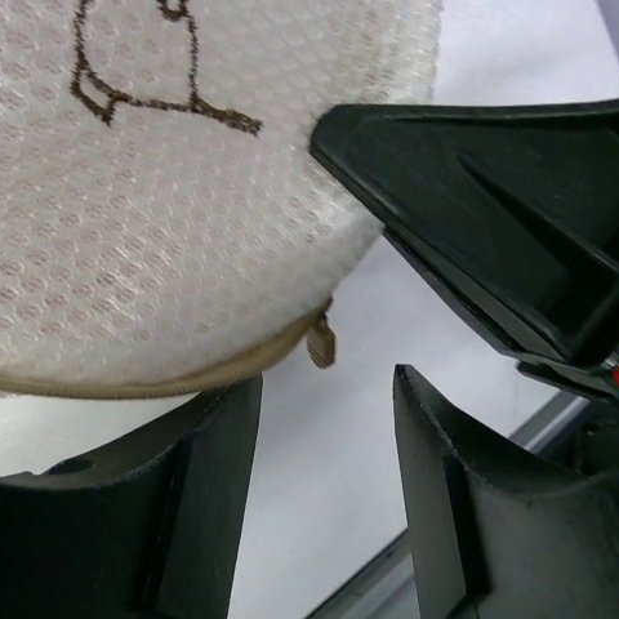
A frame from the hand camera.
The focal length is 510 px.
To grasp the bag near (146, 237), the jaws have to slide left.
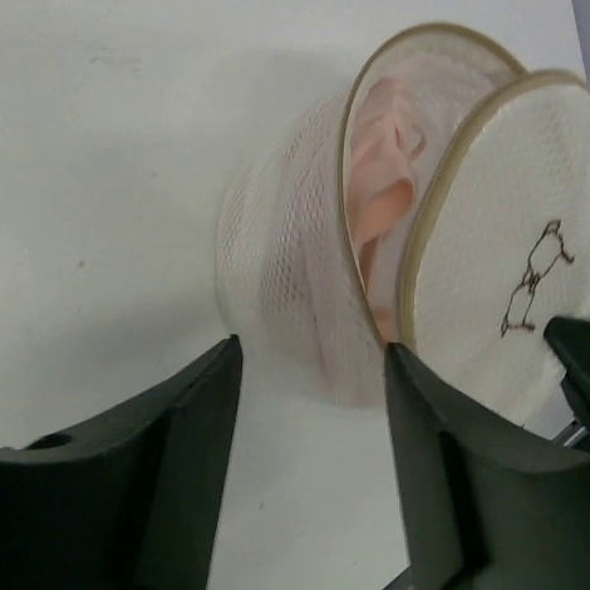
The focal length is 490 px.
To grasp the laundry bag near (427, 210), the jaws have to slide right.
